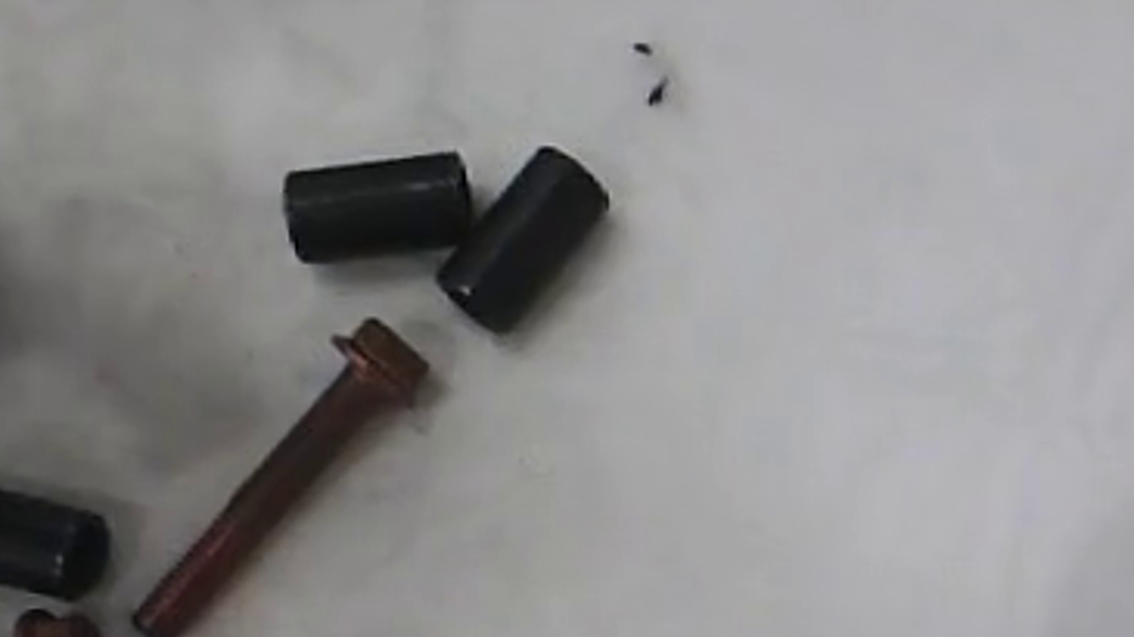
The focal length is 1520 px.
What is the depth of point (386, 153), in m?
0.301
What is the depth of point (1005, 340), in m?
0.289
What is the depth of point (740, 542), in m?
0.290
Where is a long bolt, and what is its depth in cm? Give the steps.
Location: (284, 480)
Endpoints: (134, 616), (402, 340)
Size in the image = √((402 − 134)² + (616 − 340)²) = 385 px
Real size ≈ 7.3 cm
Depth = focal length × real size ÷ size in the image = 1520 × 7.3 ÷ 385 = 28.8 cm
